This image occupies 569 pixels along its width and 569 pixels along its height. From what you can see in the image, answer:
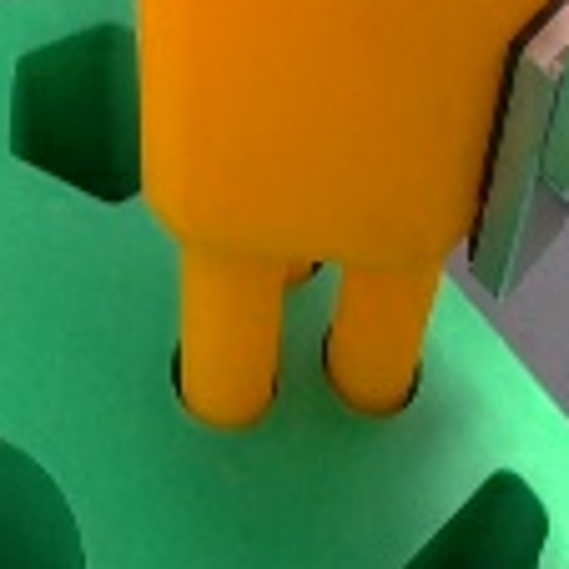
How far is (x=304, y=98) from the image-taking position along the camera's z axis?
10.9 cm

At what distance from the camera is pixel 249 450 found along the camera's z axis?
0.525ft

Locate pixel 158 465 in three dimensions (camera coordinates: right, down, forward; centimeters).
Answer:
(-2.4, 2.6, 15.6)

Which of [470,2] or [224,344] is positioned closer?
[470,2]

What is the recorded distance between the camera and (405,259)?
12.6cm

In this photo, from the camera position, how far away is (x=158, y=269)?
0.592ft

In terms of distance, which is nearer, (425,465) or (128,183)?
(425,465)

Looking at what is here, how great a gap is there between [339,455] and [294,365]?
19 mm

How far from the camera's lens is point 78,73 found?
22.7 cm

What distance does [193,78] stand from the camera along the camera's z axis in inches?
4.27

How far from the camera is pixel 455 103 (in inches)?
4.26

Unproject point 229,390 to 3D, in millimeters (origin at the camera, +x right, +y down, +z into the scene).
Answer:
(-11, 15, 155)

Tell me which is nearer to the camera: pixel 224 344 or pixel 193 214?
pixel 193 214

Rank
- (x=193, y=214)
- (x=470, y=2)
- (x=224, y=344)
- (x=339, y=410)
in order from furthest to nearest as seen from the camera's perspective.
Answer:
1. (x=339, y=410)
2. (x=224, y=344)
3. (x=193, y=214)
4. (x=470, y=2)

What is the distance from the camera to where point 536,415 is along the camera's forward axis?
17.4 centimetres

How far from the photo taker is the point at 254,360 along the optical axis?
0.496 ft

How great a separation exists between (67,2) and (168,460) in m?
0.12

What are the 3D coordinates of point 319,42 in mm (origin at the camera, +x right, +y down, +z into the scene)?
(5, -24, 104)

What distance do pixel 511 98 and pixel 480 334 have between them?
0.08 meters

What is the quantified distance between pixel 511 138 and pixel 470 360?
7.4 cm

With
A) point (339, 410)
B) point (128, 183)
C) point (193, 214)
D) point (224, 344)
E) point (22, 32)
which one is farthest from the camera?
point (128, 183)

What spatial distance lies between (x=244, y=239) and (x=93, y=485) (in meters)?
0.05
